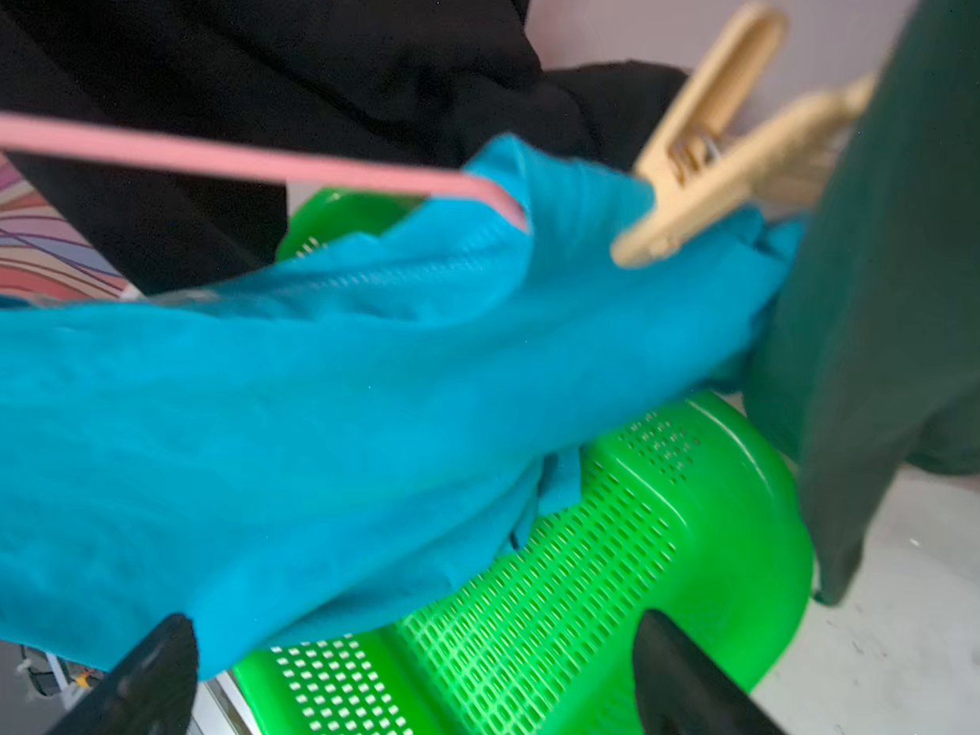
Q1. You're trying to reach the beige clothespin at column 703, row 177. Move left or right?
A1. Right

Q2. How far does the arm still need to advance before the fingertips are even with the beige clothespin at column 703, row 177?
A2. 65 mm

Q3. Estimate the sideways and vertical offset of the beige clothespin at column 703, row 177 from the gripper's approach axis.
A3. Right: 66 mm, up: 64 mm

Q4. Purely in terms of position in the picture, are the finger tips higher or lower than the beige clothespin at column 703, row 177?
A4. Lower

